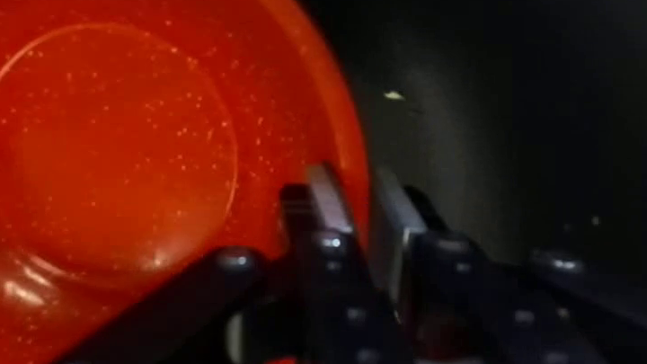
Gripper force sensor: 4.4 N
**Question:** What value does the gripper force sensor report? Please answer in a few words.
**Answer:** 4.4 N

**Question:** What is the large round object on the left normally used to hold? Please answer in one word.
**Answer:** Food

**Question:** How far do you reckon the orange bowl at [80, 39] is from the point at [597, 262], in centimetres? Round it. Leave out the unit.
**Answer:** 15

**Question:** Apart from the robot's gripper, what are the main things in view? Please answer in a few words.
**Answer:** Orange-red bowl, dark surface

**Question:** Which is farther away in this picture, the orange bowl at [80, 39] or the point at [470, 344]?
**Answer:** orange bowl at [80, 39]

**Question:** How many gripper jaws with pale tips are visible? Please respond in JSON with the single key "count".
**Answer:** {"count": 2}

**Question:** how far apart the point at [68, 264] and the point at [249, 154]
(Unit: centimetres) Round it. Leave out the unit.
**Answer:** 7

